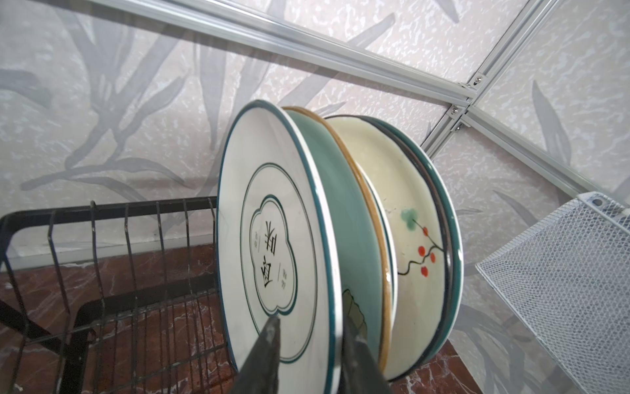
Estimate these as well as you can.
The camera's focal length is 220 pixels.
Operator: The point at x=464, y=216 vs the point at x=222, y=43: how much deeper into the scene is the first?
Robot: It's 26.7 centimetres farther away.
Operator: Do you think the point at x=243, y=135 or the point at x=517, y=366 is closer to the camera?
Robot: The nearer one is the point at x=243, y=135.
Operator: What is the distance between the point at x=243, y=135 and the point at x=517, y=366, measured point to point?
Robot: Just about 66.8 centimetres.
Operator: the point at x=103, y=57 further than 50 centimetres from cam
Write 1 for yes and 0 for no.
Robot: 0
